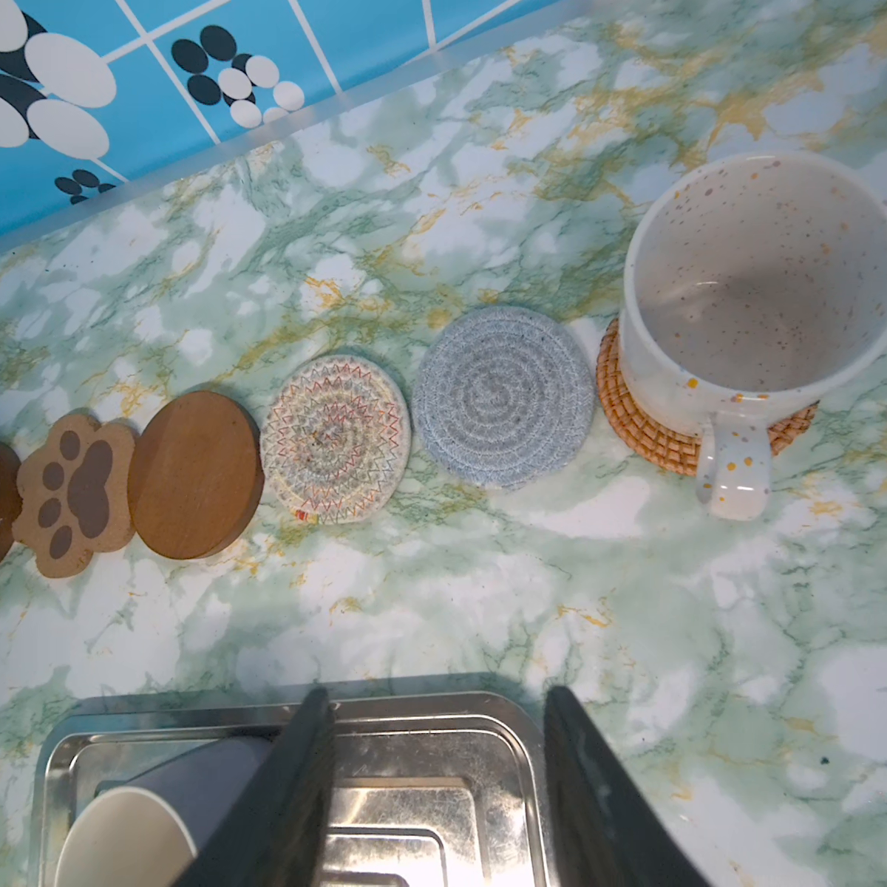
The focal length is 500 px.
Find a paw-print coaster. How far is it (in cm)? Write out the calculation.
Pixel: (74, 522)
Edge pixels: (72, 575), (76, 414)
Apparent size = √((76 - 72)² + (575 - 414)²) = 161 px
True size ≈ 11.6 cm
Depth = focal length × true size / apparent size = 500 × 11.6 / 161 = 36.0 cm
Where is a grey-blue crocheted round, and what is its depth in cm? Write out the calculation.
Pixel: (503, 404)
Edge pixels: (483, 485), (525, 310)
Apparent size = √((525 - 483)² + (485 - 310)²) = 180 px
True size ≈ 10.1 cm
Depth = focal length × true size / apparent size = 500 × 10.1 / 180 = 28.1 cm
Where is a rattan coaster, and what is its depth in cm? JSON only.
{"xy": [670, 448], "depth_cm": 26.3}
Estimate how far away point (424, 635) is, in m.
0.29
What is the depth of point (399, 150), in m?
0.36
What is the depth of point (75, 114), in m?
0.41
